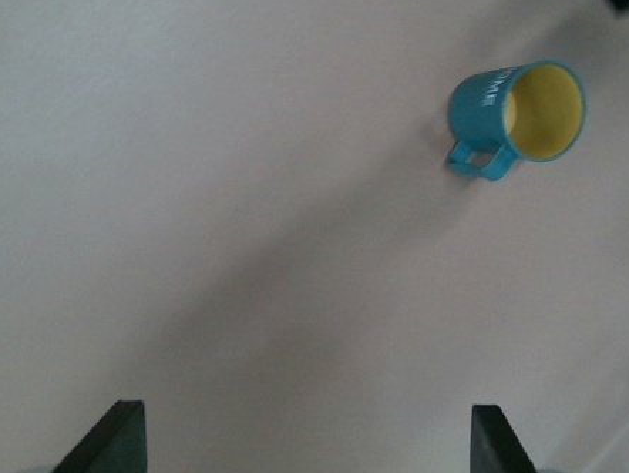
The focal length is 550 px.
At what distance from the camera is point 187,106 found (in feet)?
1.470

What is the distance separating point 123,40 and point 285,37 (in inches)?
5.06

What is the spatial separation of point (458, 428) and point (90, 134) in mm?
451

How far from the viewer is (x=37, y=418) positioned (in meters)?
0.467

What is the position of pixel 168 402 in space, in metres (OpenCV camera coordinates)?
(-0.126, 0.143, 0.492)

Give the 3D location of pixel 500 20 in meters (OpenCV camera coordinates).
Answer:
(0.177, -0.205, 0.504)

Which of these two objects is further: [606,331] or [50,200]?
[606,331]

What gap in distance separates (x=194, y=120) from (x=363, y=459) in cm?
36.2

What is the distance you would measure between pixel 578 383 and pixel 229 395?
38.5 centimetres

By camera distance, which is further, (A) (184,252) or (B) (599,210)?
(B) (599,210)

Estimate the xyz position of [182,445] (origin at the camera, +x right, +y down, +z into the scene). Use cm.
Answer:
(-11.6, 18.3, 50.3)

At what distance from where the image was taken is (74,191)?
1.443 feet

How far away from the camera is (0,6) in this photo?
0.403m

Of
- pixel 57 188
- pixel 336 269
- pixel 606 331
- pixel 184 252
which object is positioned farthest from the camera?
pixel 606 331

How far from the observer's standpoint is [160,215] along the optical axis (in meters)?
0.460

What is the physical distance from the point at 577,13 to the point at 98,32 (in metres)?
0.444

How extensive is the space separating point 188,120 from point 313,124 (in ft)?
0.346

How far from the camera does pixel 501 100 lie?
41.7 centimetres

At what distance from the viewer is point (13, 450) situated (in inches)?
18.38

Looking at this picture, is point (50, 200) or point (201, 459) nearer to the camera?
point (50, 200)

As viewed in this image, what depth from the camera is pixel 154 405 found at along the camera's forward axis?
490mm

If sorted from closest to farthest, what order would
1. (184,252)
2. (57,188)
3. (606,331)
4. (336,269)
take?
(57,188) → (184,252) → (336,269) → (606,331)

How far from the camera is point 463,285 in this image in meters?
0.546
